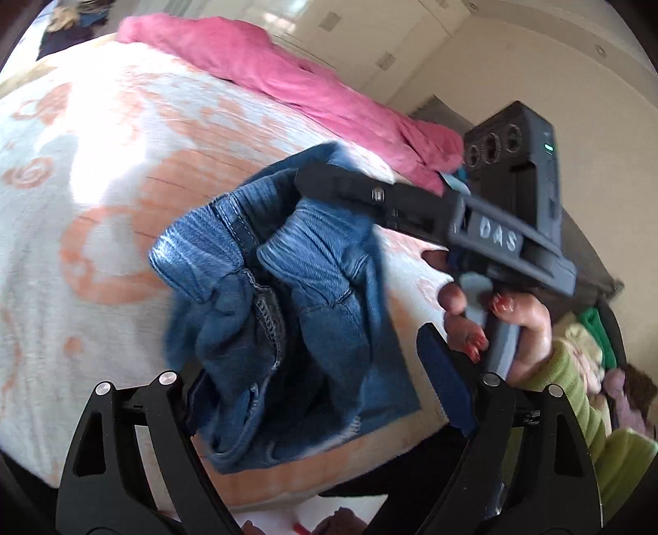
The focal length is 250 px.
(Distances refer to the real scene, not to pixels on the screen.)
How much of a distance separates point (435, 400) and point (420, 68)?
10.813ft

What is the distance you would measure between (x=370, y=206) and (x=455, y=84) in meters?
2.807

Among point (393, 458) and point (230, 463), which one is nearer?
point (230, 463)

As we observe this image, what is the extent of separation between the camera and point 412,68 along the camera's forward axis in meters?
2.248

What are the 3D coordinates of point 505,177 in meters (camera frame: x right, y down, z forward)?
(0.117, -0.056, 0.132)

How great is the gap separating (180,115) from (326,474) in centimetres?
47.8

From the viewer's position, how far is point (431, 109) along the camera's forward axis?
186.5cm

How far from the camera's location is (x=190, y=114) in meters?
0.314

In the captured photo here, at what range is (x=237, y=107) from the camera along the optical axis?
444mm

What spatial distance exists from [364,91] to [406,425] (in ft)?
10.262

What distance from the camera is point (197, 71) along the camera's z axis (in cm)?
42.2

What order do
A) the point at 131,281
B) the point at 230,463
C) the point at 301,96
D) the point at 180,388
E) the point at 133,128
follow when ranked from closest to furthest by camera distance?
1. the point at 180,388
2. the point at 230,463
3. the point at 131,281
4. the point at 133,128
5. the point at 301,96

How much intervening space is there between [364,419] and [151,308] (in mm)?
181

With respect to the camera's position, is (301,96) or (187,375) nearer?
(187,375)

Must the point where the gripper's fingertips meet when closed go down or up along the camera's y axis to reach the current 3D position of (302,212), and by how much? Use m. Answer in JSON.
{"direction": "up", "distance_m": 0.057}

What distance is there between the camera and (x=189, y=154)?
25.5cm

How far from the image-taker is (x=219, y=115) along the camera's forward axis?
36.9 centimetres

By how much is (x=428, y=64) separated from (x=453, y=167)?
214.5 centimetres

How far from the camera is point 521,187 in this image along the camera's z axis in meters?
0.116

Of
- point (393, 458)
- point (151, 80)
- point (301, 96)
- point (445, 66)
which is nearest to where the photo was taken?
point (393, 458)

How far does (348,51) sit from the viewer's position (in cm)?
199.5

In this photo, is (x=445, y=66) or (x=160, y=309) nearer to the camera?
(x=160, y=309)

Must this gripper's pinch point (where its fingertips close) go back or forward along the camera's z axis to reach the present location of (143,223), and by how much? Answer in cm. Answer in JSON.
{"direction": "forward", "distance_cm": 3.6}

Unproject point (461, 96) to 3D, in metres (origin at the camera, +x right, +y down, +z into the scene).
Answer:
(1.282, -1.604, 1.816)

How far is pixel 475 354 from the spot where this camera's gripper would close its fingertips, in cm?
9.3

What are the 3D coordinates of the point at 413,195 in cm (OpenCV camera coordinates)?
(3.3, -2.7, 9.5)

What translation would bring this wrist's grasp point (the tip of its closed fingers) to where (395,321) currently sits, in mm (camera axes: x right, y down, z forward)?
(80, 36, 163)
